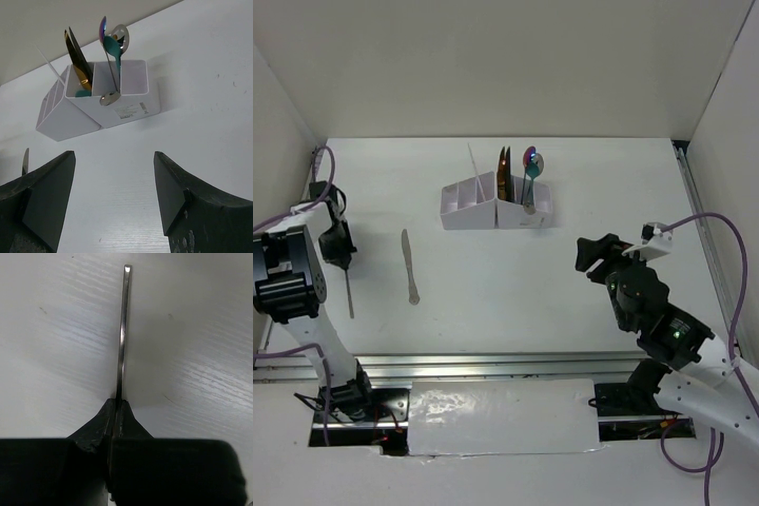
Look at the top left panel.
<question>Distance between end-effector fingertips and the iridescent spoon seen at (103, 30), in centimeters? Just the number.</question>
<answer>34.9</answer>
